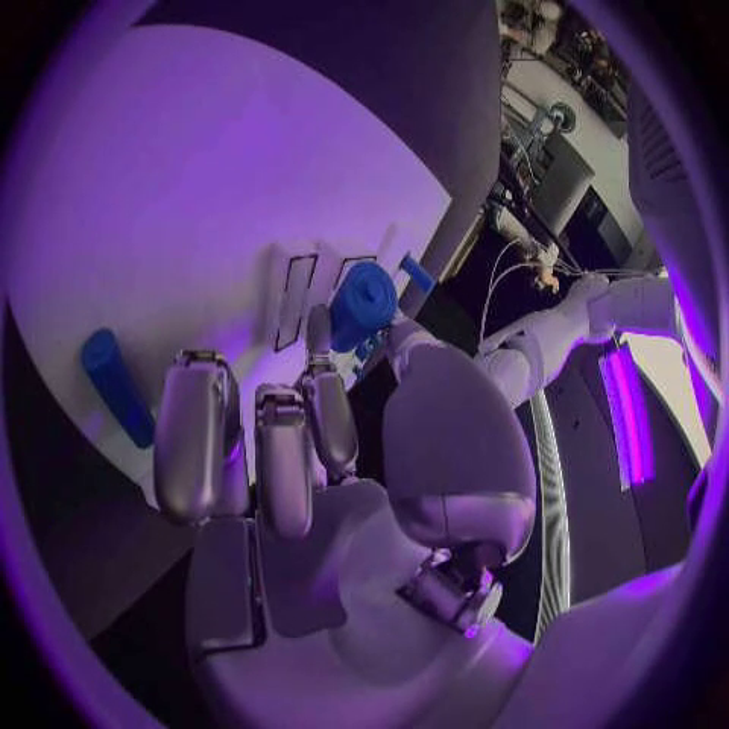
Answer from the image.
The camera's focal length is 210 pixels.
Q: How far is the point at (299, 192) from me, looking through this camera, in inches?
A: Maybe 3.1 inches.
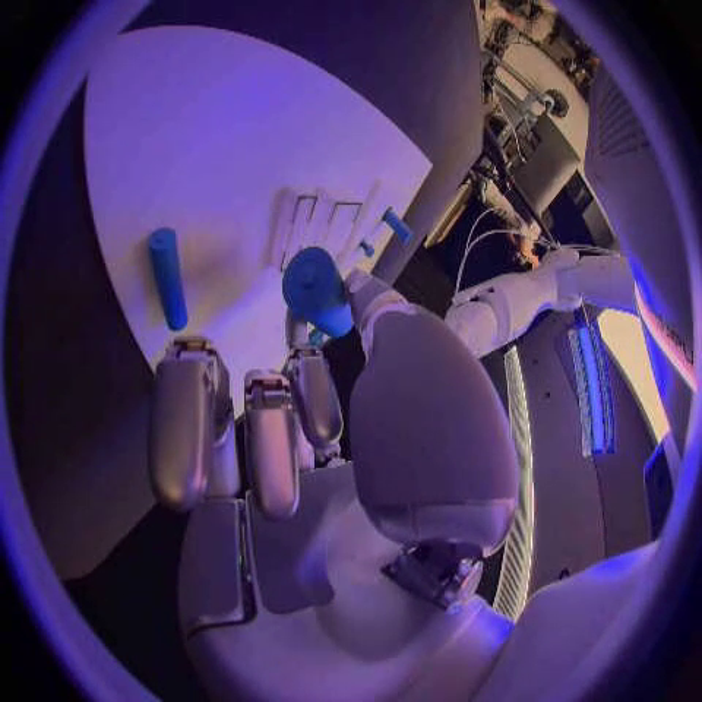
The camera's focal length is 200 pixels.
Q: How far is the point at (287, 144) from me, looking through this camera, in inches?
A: Maybe 3.4 inches.
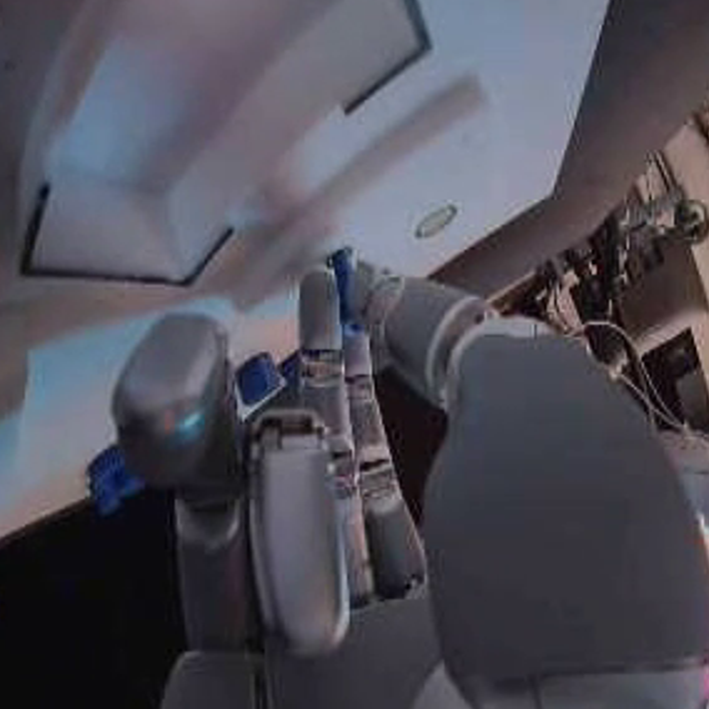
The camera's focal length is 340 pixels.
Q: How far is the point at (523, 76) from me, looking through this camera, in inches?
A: Maybe 3.5 inches.
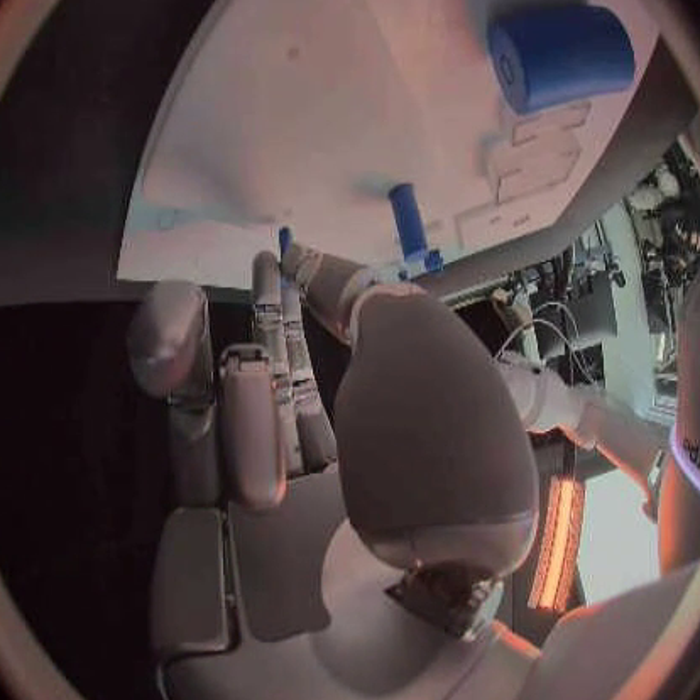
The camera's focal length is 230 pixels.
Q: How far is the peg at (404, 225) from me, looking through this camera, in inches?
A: Maybe 4.9 inches.
